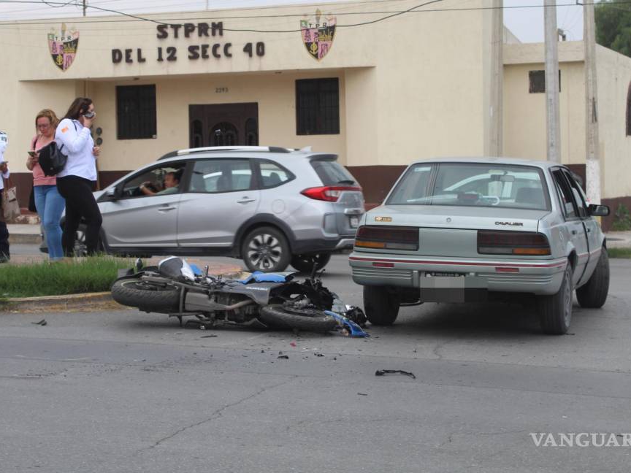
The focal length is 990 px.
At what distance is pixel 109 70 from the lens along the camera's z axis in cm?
2549

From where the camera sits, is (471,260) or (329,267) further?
(329,267)

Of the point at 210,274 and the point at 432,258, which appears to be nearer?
the point at 432,258

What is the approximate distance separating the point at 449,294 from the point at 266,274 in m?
1.66

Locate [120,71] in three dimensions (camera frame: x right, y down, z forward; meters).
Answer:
(-5.02, -4.25, 25.45)

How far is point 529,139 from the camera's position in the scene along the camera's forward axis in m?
24.0

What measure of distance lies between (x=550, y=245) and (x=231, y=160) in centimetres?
622

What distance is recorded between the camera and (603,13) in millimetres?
61161

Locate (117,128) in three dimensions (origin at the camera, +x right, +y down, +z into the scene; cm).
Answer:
(-548, -298, 2727)

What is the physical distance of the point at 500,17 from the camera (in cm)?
2223

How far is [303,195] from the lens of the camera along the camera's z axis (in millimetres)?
12788

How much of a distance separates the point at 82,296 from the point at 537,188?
4522mm

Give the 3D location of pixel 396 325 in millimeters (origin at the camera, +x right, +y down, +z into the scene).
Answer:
(755, 823, 9191)

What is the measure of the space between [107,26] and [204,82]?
2889 millimetres

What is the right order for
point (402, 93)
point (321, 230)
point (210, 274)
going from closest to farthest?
point (210, 274) → point (321, 230) → point (402, 93)

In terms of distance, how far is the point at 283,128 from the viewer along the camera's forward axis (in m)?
26.0

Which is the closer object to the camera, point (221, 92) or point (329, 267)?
point (329, 267)

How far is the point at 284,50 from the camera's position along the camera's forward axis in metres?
24.2

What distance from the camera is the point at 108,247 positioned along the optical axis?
44.9ft

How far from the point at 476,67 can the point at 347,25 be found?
10.8 feet

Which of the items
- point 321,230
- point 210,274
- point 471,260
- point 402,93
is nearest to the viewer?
point 471,260

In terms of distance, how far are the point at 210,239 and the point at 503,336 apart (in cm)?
550

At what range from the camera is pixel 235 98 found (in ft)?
86.5
